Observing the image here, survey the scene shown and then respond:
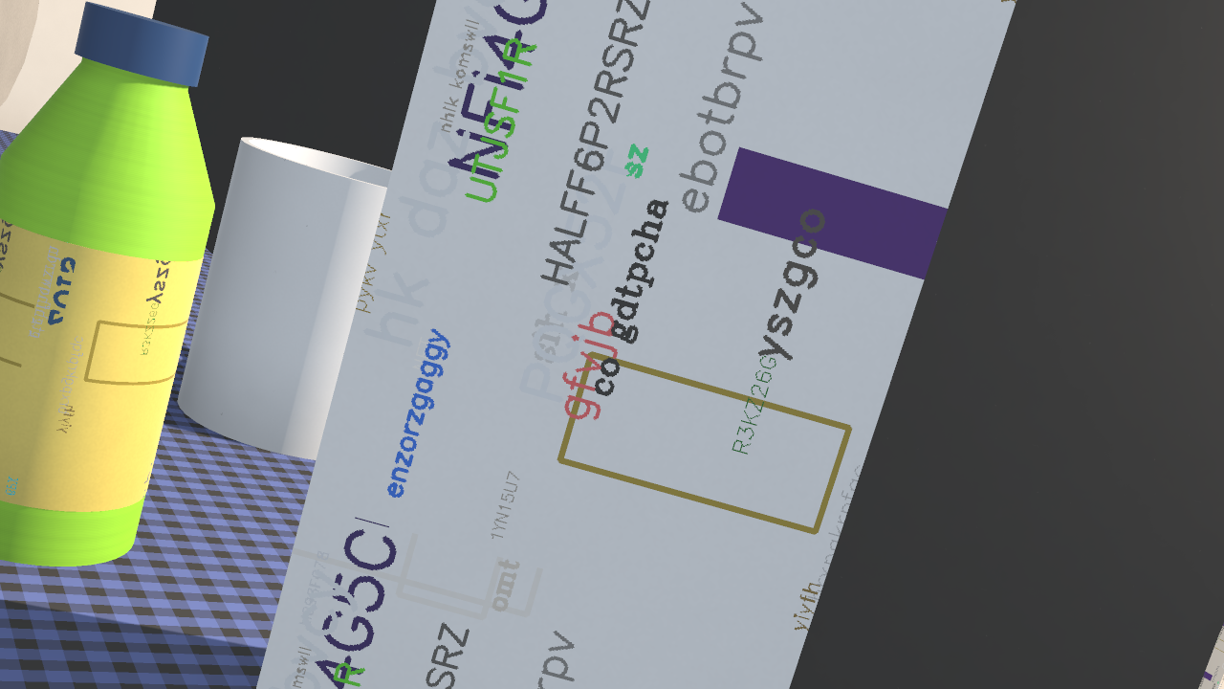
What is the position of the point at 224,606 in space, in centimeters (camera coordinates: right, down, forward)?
(-9.9, 6.7, 34.3)

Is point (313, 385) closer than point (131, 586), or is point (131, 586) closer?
point (131, 586)

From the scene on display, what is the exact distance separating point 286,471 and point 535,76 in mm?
333

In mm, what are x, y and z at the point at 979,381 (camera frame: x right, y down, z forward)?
(698, 70, 2540)

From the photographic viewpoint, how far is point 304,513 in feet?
0.535

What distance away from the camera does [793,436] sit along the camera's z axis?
16.2 centimetres

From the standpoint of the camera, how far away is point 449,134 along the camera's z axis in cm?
15.6

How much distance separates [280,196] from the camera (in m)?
0.467

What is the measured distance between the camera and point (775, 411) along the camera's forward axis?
16.2 cm

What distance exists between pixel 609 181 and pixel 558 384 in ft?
0.082

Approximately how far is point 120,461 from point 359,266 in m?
0.146

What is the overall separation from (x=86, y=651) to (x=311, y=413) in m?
0.184

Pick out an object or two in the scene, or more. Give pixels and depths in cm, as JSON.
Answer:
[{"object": "mug", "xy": [281, 295], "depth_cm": 47.0}]

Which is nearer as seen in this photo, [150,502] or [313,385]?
[150,502]

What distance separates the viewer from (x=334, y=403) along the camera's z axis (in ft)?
0.528

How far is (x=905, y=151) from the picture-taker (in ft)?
0.514

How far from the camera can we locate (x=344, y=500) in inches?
6.42

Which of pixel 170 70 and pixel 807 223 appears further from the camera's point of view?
pixel 170 70
